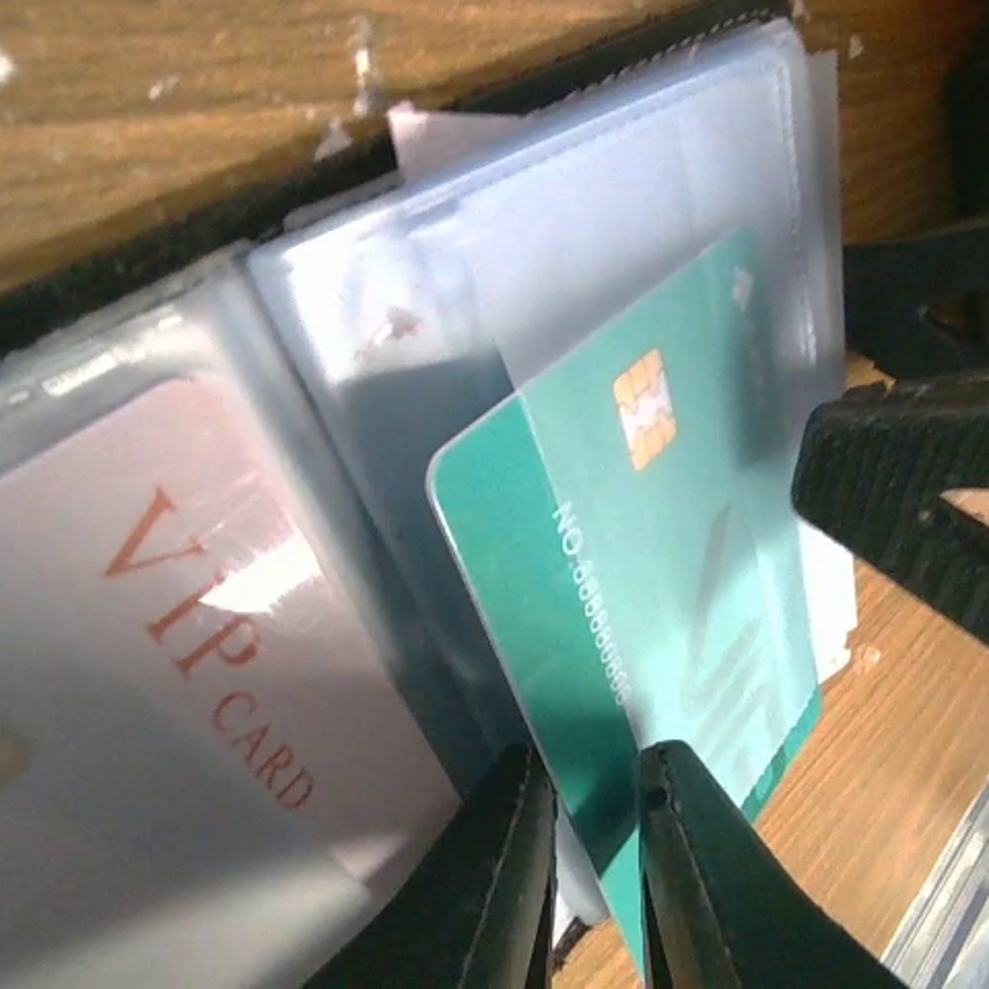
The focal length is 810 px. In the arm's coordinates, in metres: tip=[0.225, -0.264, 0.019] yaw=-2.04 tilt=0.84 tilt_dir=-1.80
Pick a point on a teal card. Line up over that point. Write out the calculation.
Teal card: at (619, 520)
Going straight down, the gripper lands at: (596, 793)
Error right in the image ≈ 0.002 m
Error up in the image ≈ 0.034 m
Image right, in the arm's axes = (cos(yaw), sin(yaw)) = (cos(-2.04), sin(-2.04)) = (-0.452, -0.892)
Image up, in the arm's axes = (-sin(yaw), cos(yaw)) = (0.892, -0.452)
Move = error right × image right + error up × image up = 0.002 × (-0.452, -0.892) + 0.034 × (0.892, -0.452) = (0.029, -0.017) m
Target = tip + move = (0.225, -0.264) + (0.029, -0.017) = (0.254, -0.281) m
Length of the move = √(0.029² + (-0.017)²) = 0.034 m
Lined up already (within 0.02 m)? 0.034 ≥ 0.02, so no
